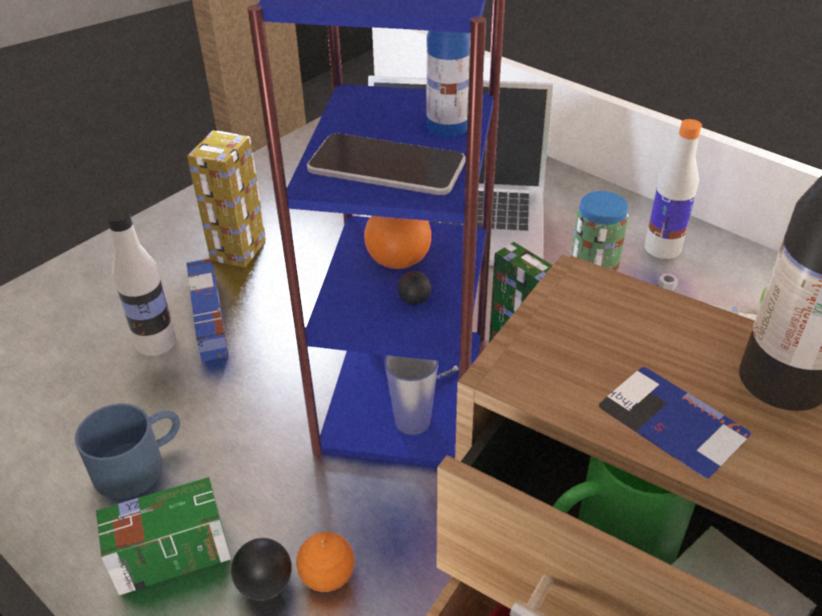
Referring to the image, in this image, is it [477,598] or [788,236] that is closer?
[788,236]

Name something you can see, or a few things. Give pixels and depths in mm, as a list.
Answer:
- mug (117, 439): 1106 mm
- phone (388, 164): 871 mm

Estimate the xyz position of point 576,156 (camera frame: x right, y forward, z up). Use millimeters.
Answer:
(309, 1589, 284)

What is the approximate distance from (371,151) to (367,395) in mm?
395

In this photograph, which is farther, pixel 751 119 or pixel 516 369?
pixel 751 119

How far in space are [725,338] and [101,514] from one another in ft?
2.262

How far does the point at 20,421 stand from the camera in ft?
3.786

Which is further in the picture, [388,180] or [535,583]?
[388,180]

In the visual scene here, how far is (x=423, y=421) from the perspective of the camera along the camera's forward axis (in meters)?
1.096

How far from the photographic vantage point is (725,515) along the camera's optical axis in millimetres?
528

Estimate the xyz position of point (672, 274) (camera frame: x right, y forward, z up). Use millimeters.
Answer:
(412, 1343, 53)

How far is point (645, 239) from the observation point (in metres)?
1.416

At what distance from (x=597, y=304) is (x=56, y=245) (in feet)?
7.058

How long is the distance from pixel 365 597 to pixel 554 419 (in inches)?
18.84

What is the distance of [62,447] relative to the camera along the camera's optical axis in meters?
1.120

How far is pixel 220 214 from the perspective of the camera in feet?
4.371

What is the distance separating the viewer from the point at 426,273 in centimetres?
105.4

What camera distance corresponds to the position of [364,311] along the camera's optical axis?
39.51 inches
